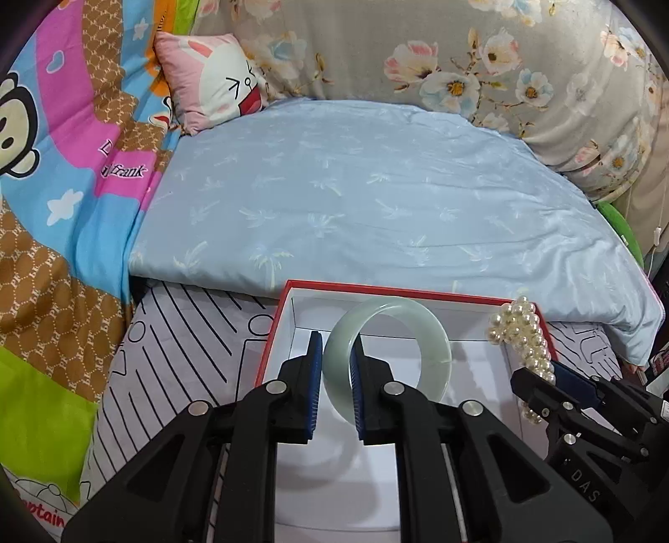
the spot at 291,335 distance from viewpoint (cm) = 21.7
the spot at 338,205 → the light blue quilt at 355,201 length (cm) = 2.6
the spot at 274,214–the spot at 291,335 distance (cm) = 14.8
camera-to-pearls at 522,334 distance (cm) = 13.0
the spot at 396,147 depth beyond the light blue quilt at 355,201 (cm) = 17.9
